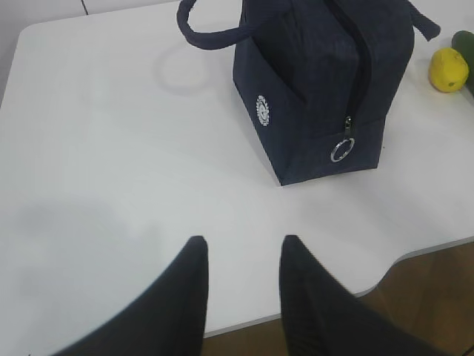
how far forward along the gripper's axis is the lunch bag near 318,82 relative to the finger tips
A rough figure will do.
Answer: 21 cm more.
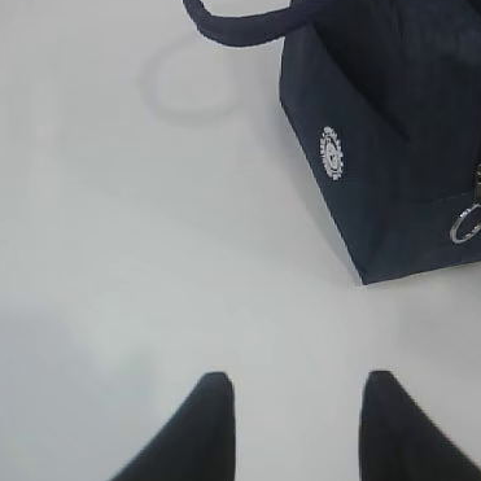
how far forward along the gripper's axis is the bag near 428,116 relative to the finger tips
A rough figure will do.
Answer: 22 cm more.
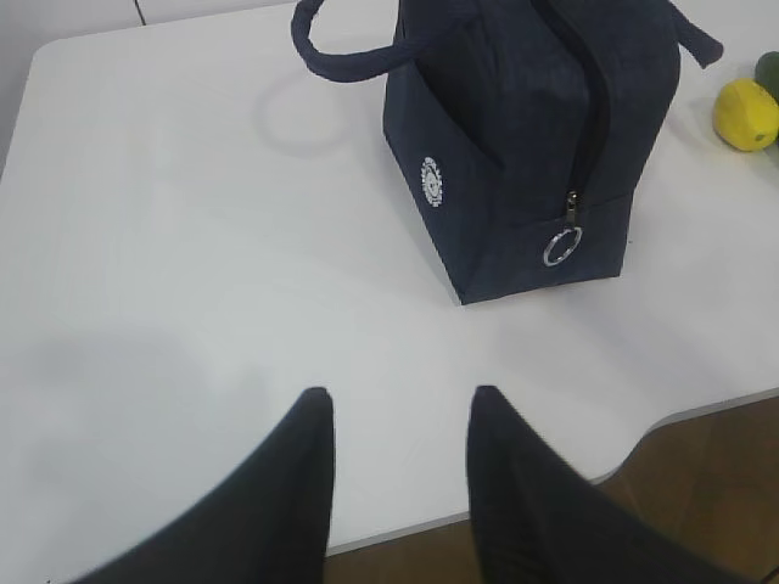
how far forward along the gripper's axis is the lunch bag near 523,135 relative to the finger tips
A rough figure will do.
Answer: 21 cm more.
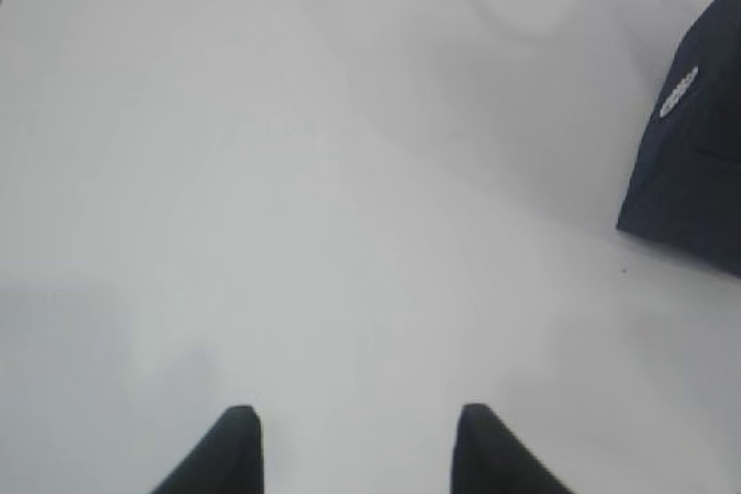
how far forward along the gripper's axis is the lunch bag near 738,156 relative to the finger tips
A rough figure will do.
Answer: 27 cm more.
